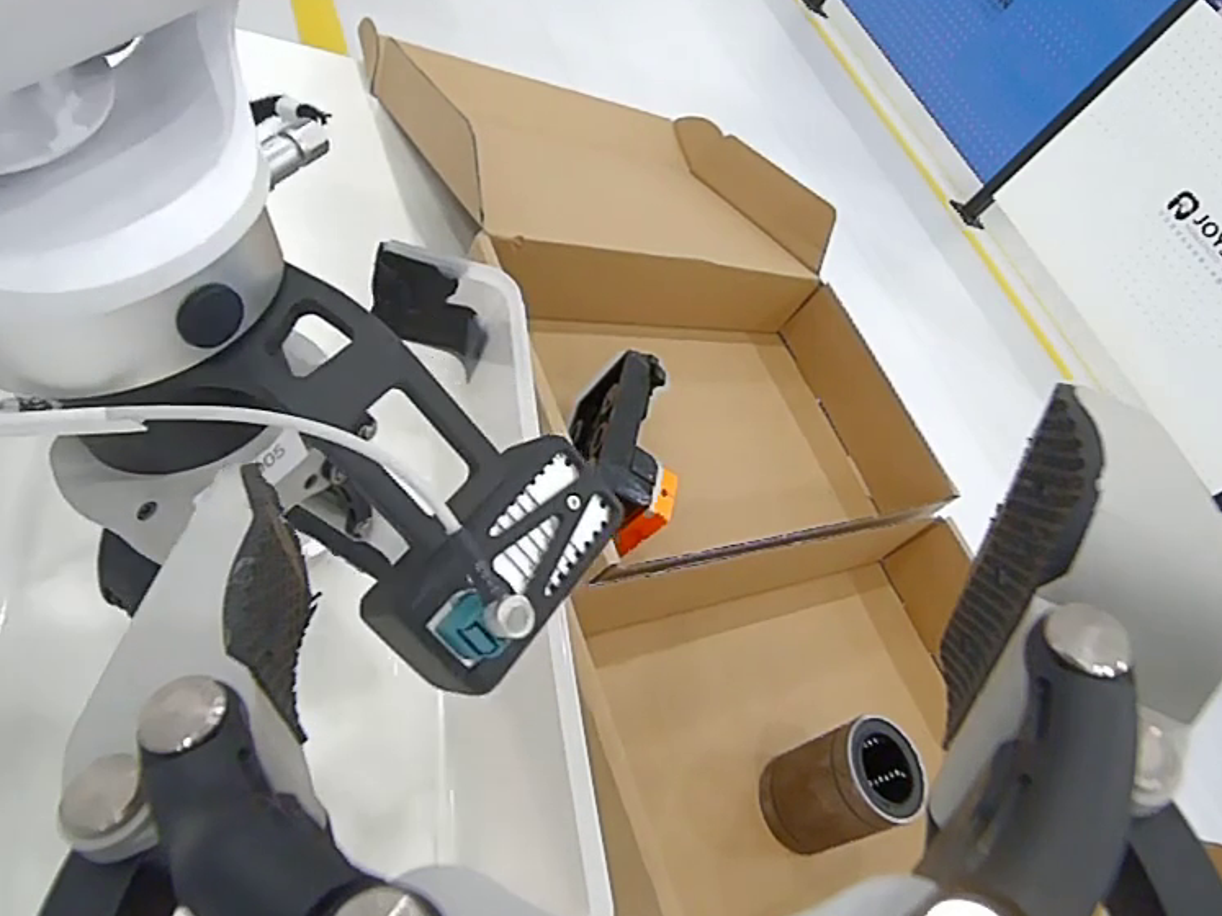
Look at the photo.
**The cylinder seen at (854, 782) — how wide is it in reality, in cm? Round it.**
About 5 cm

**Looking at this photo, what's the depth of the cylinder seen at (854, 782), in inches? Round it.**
About 14 in

